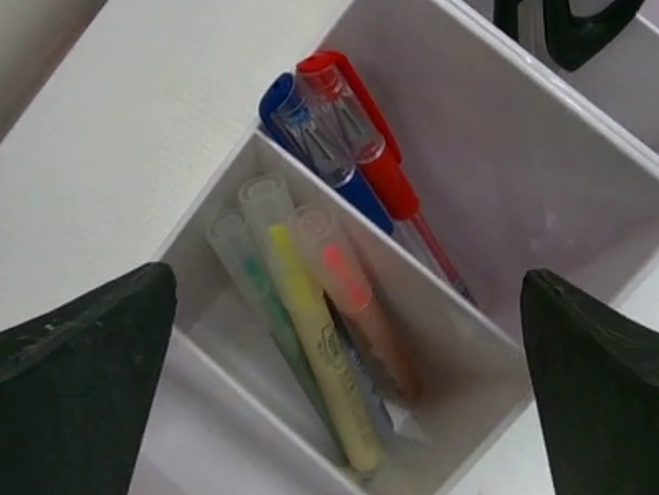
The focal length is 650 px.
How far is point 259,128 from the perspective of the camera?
16.2cm

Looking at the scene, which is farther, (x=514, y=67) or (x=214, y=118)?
(x=214, y=118)

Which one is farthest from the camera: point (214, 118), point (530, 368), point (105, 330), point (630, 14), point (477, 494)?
point (214, 118)

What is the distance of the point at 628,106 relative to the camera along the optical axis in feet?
0.63

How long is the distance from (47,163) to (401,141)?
0.17 m

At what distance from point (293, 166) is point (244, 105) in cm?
13.5

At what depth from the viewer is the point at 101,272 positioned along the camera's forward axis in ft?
0.88

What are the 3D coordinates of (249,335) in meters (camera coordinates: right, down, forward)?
(-0.031, 0.034, 0.259)

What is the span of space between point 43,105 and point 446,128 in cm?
19.1

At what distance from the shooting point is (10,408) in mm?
88

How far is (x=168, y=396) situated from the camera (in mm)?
257

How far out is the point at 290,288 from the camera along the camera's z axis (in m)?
0.18

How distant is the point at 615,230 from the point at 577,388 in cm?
6.4

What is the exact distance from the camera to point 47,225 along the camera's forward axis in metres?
0.27

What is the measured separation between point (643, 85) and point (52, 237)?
0.743 ft

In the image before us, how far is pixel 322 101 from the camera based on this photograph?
158mm

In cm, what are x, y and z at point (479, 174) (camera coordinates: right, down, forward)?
(4.2, -2.0, 17.8)

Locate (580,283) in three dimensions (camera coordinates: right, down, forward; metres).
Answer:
(0.066, 0.010, 0.167)

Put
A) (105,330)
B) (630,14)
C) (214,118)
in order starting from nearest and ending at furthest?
(105,330) < (630,14) < (214,118)

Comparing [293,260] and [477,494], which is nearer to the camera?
[293,260]

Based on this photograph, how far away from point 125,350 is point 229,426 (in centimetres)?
13.9

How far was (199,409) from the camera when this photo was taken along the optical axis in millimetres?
256

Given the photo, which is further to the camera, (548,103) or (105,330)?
(548,103)
